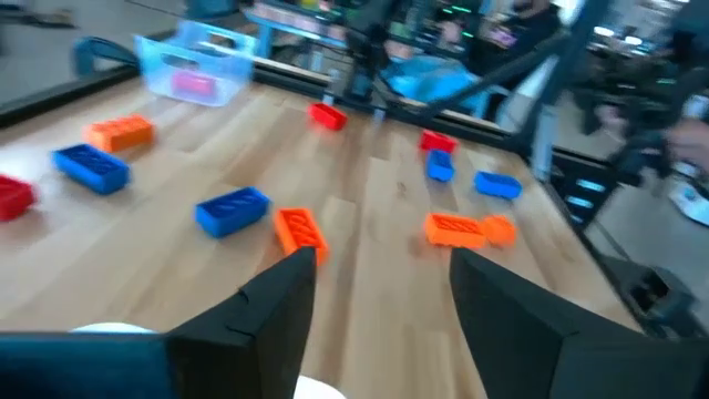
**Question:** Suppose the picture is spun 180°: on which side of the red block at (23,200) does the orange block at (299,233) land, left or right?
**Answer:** left

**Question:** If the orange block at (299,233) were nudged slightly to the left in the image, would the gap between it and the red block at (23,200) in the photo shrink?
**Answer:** yes

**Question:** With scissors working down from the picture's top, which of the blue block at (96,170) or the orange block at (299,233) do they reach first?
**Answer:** the blue block

